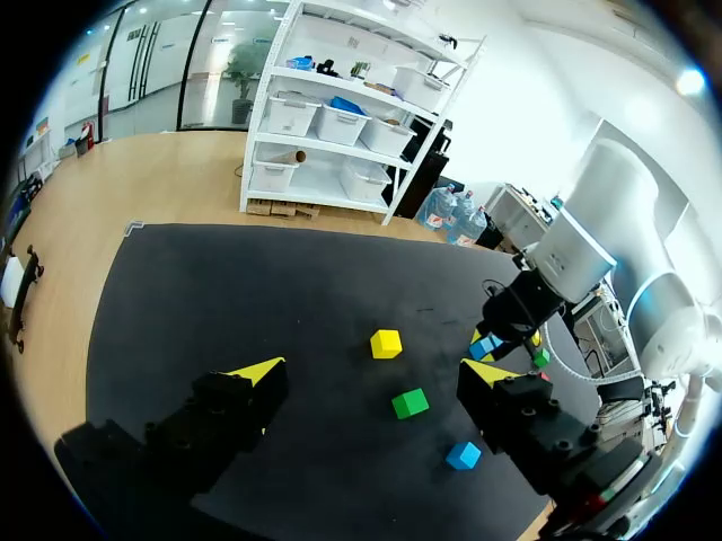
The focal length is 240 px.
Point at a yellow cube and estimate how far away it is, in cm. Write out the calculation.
Location: (387, 340)
Edge pixels: (371, 346), (400, 341)
Apparent size = sqrt((400 - 371)^2 + (346 - 341)^2) = 29 px
Real size ≈ 3.9 cm
Distance = focal length * real size / apparent size = 240 * 3.9 / 29 = 32.3 cm
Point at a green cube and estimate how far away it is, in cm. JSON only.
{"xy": [412, 402], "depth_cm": 25.4}
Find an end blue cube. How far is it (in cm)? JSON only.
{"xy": [465, 455], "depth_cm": 22.2}
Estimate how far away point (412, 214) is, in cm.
213.6
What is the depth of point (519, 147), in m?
2.091
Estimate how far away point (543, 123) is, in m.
1.842
